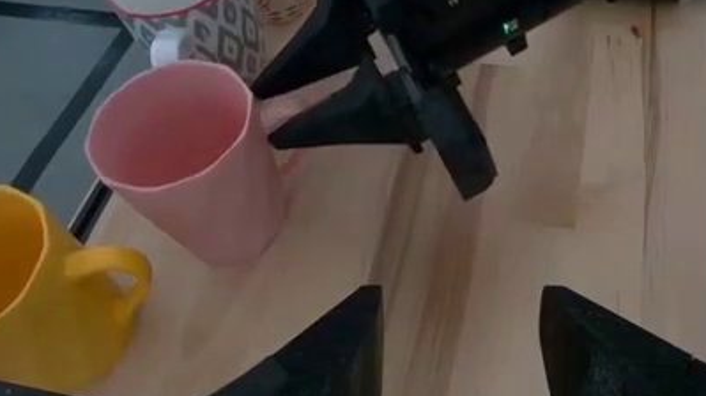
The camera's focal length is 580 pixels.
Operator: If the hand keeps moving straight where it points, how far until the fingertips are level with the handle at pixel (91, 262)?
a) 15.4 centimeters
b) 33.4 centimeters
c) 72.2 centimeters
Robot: a)
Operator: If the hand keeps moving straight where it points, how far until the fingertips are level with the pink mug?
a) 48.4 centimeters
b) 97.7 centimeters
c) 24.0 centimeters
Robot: c)
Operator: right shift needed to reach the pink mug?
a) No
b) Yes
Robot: a)
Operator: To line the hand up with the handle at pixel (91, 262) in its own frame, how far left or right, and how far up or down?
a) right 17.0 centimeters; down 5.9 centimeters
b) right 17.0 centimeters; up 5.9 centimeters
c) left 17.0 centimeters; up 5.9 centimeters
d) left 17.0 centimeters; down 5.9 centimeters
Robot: d)
